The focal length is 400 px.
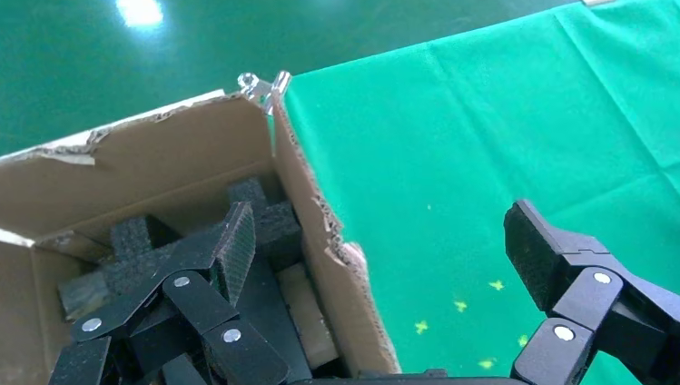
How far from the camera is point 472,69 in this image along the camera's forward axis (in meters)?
0.626

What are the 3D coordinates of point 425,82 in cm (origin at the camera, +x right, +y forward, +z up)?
(13.3, 60.8, 17.1)

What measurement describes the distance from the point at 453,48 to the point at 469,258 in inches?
13.28

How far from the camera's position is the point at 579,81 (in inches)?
25.50

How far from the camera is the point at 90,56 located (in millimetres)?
564

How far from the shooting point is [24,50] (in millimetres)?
559

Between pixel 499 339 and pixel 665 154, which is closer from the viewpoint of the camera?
pixel 499 339

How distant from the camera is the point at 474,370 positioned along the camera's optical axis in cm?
49.9

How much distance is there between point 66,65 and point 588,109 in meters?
0.794

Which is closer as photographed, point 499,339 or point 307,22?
point 499,339

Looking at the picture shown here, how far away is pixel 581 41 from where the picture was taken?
67.2 centimetres

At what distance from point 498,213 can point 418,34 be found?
1.025 feet

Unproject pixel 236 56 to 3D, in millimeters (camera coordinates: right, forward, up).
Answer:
(-151, 582, 199)

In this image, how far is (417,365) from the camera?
1.616 feet

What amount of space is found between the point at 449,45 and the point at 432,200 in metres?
0.265

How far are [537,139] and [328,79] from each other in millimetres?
338

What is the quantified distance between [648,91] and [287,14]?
62.8cm

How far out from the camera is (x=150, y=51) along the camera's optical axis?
57.3 cm

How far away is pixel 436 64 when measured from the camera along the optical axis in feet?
2.031

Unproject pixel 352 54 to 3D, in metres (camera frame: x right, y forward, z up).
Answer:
(0.020, 0.608, 0.214)
